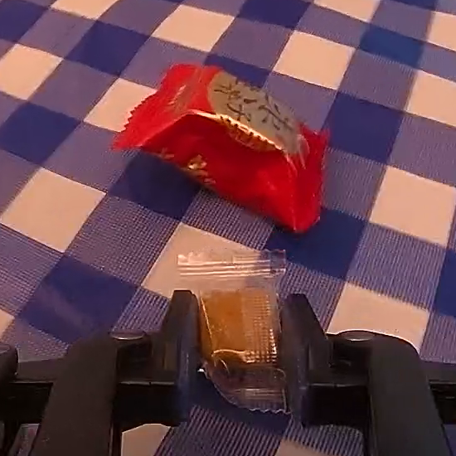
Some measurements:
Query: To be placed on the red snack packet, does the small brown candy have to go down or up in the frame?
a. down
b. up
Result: b
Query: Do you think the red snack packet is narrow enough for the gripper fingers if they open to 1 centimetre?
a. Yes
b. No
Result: b
